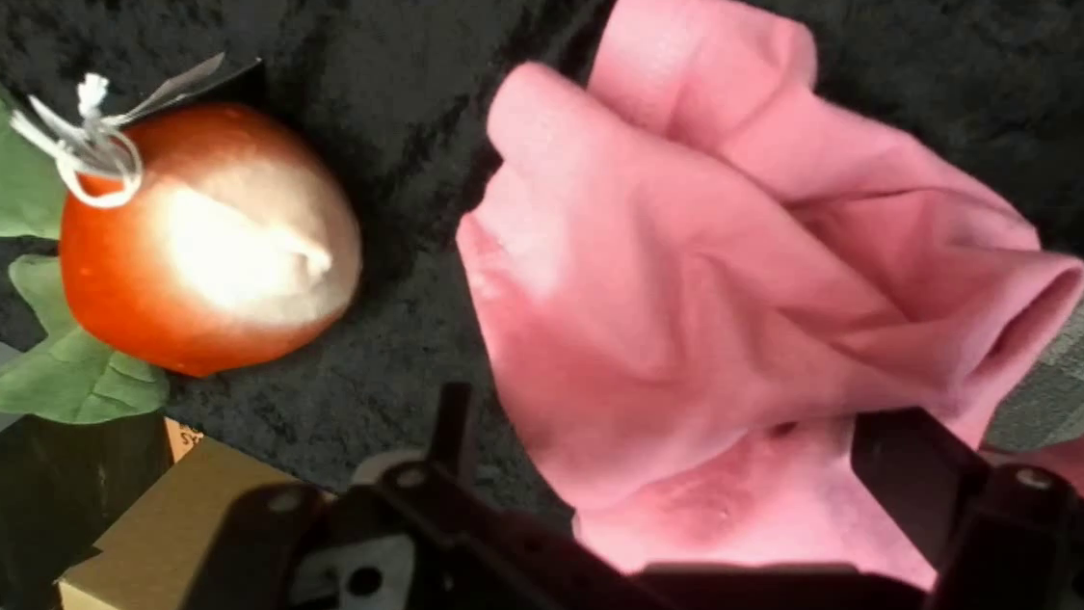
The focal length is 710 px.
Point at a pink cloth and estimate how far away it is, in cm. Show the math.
Position in the image: (735, 250)
Edge pixels: (489, 182), (984, 439)
Apparent size = √((984 − 489)² + (439 − 182)²) = 558 px
Real size ≈ 12.3 cm
Depth = focal length × real size ÷ apparent size = 710 × 12.3 ÷ 558 = 15.7 cm
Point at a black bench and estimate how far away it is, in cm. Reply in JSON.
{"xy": [397, 36], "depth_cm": 20.3}
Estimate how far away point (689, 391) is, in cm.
15.0
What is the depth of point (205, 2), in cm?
21.4
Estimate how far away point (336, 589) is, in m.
0.112
